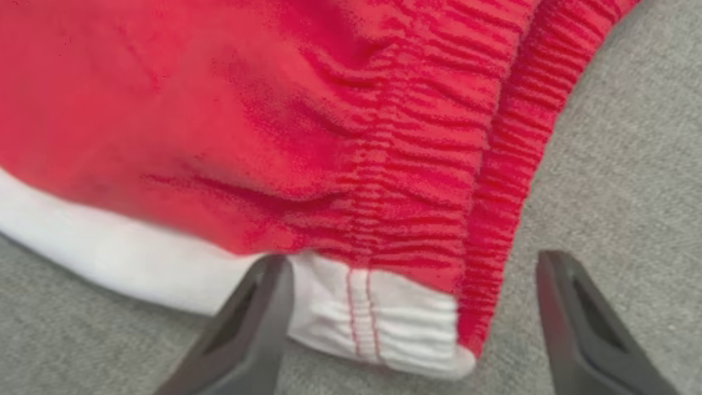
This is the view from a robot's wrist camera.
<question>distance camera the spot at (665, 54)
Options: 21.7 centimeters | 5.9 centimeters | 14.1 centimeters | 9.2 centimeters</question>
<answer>14.1 centimeters</answer>
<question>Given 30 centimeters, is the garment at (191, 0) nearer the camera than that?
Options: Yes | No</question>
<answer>Yes</answer>
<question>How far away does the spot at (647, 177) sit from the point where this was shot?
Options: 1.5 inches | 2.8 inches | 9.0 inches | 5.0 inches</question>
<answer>5.0 inches</answer>
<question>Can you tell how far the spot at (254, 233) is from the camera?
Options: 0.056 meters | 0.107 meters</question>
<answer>0.107 meters</answer>
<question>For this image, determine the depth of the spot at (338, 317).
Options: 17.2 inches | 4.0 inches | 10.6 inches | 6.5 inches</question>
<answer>4.0 inches</answer>
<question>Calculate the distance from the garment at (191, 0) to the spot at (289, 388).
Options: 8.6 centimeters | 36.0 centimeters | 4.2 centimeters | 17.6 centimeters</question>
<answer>8.6 centimeters</answer>
